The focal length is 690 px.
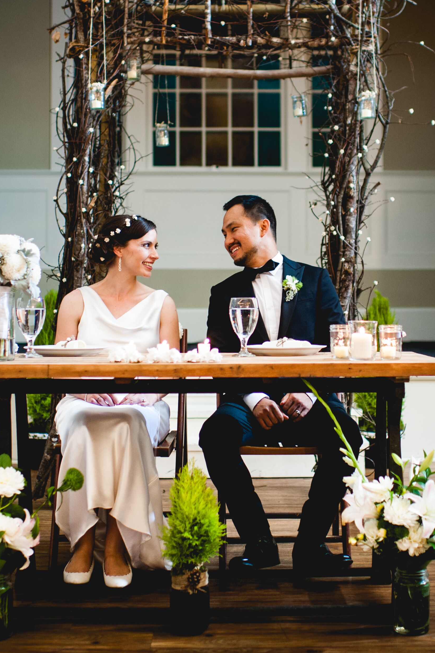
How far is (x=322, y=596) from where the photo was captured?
2.28 m

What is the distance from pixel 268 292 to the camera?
9.38ft

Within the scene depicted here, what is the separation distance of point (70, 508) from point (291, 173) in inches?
188

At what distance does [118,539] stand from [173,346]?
81 cm

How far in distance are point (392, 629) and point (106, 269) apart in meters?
2.18

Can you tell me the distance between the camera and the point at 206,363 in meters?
1.96

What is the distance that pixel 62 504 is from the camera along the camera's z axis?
2.36 metres

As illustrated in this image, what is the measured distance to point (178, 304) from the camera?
6518 mm

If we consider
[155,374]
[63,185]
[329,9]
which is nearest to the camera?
[155,374]

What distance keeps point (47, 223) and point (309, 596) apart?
4878 millimetres

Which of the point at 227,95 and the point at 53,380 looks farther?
the point at 227,95

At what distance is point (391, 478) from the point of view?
217cm

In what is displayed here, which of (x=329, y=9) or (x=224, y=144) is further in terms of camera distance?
(x=224, y=144)

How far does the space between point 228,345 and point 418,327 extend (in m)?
4.26

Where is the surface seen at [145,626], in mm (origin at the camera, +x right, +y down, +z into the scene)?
(-213, 887, 2026)

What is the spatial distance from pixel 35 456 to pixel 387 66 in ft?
12.8

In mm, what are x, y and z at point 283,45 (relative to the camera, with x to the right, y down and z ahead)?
(357, -1528, 3806)

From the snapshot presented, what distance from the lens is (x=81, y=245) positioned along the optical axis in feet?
11.6

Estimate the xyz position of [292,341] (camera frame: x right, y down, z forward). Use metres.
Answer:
(0.24, 0.05, 2.20)

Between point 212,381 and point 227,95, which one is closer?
point 212,381

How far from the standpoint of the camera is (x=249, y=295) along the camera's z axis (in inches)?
111

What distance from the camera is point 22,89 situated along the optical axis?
6.34 meters

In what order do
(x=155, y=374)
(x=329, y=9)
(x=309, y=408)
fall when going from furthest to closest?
(x=329, y=9)
(x=309, y=408)
(x=155, y=374)
